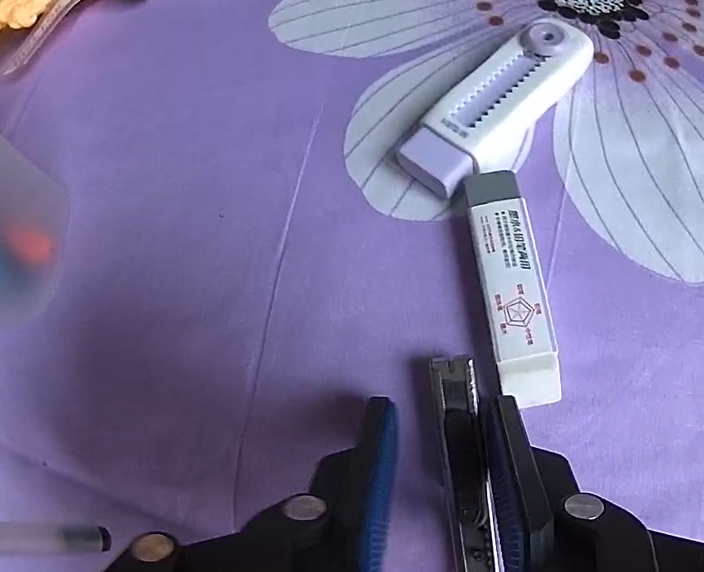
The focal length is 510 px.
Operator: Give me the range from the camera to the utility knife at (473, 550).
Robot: 11.1 cm
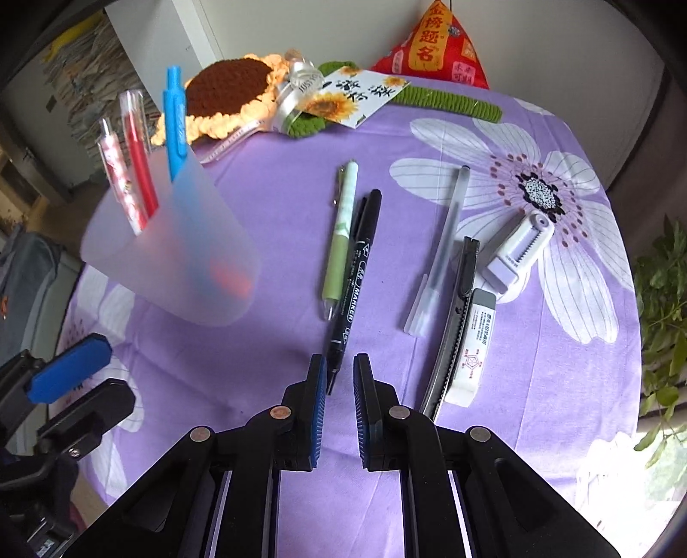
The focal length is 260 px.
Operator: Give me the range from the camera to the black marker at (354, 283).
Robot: 15.3 cm
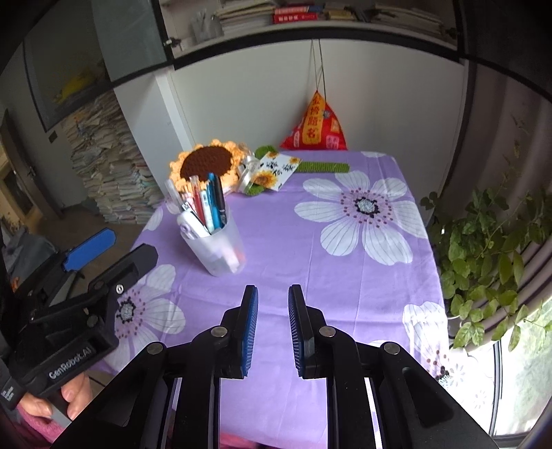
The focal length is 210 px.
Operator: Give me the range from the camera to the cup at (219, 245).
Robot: 26.8 cm
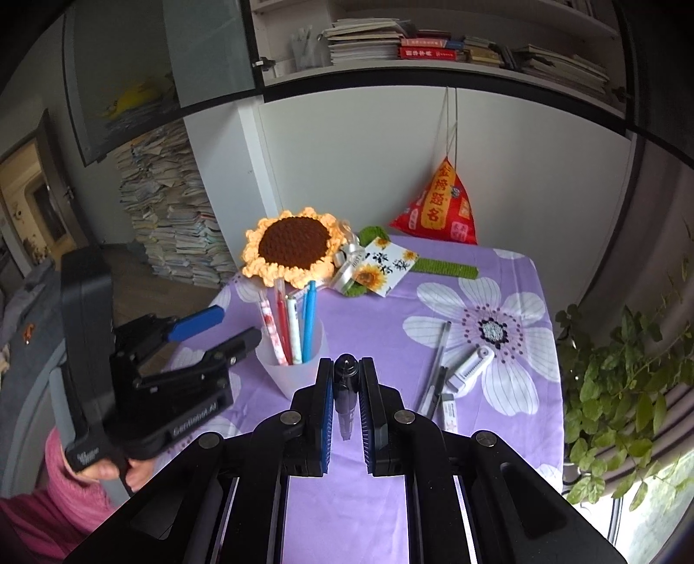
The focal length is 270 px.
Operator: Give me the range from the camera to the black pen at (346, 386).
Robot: 11.5 cm
